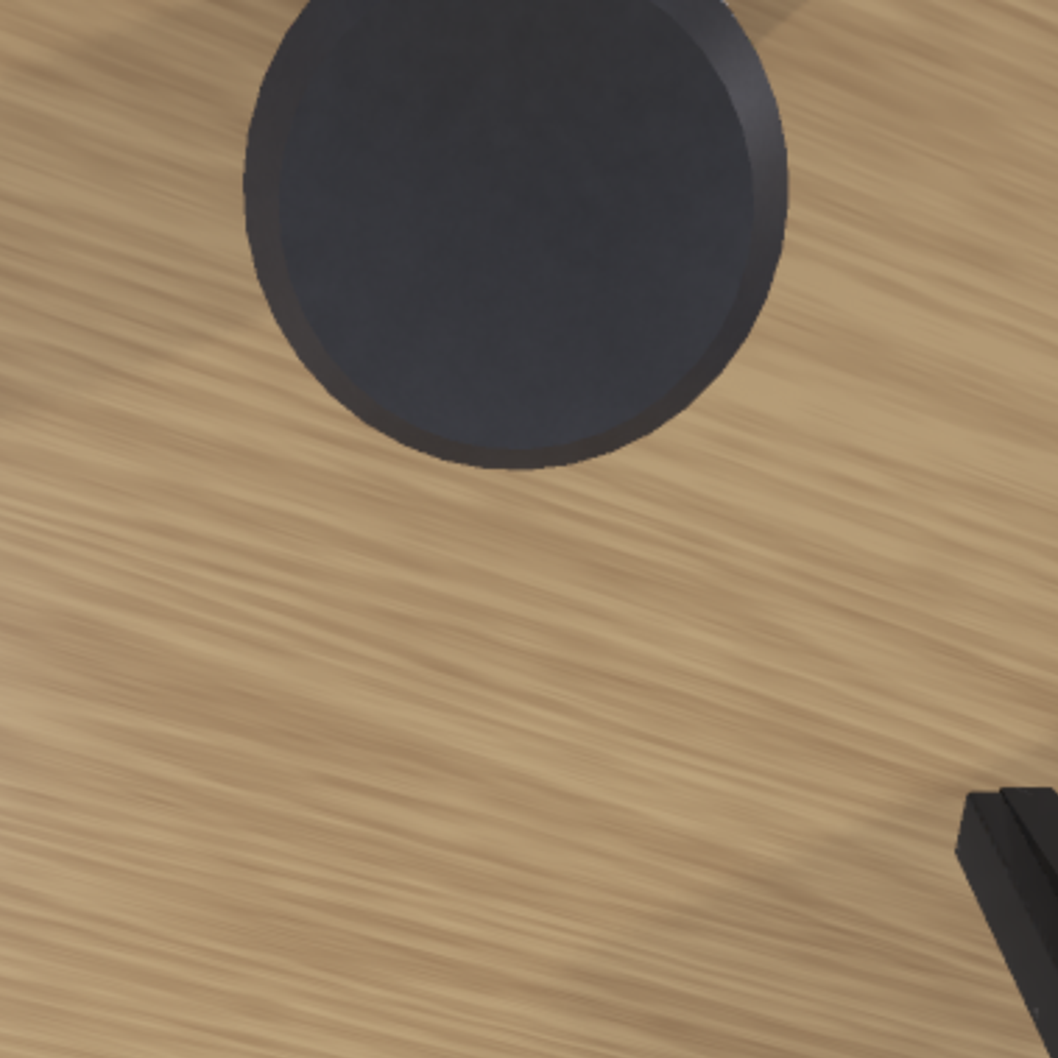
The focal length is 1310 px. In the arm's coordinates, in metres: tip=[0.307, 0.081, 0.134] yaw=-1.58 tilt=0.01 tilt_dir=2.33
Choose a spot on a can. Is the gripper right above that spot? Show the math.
Can: pixel (515, 216)
Where the gripper would land: (449, 207)
Error right in the image ~ 0.013 m
Error up in the image ~ 0.027 m
Image right, in the arm's axes = (cos(yaw), sin(yaw)) = (cos(-1.58), sin(-1.58)) = (-0.009, -1.000)
Image up, in the arm's axes = (-sin(yaw), cos(yaw)) = (1.000, -0.009)
Move = error right * image right + error up * image up = 0.013 * (-0.009, -1.000) + 0.027 * (1.000, -0.009) = (0.027, -0.013) m
Goal = tip + move = (0.307, 0.081) + (0.027, -0.013) = (0.334, 0.068) m
Distance to move = sqrt(0.027**2 + (-0.013)**2) = 0.030 m
Lined up (within 0.02 m)? 0.030 >= 0.02, so no
